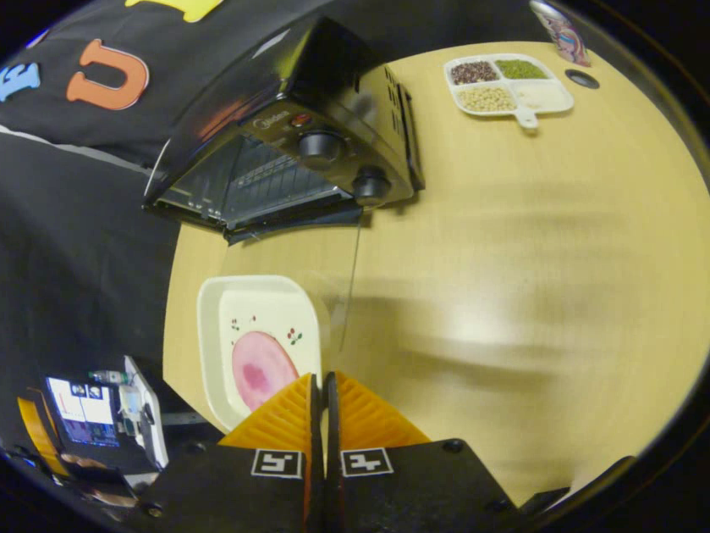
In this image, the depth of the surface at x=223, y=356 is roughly 19 cm.
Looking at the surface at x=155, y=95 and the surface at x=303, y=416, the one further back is the surface at x=155, y=95.
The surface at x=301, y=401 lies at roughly 11 cm from the camera.
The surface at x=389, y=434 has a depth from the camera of 8 cm.
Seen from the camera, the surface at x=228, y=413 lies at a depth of 18 cm.
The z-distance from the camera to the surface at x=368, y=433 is 8 cm.
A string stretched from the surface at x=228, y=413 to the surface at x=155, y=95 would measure 68 cm.
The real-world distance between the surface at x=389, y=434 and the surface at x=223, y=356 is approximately 17 cm.
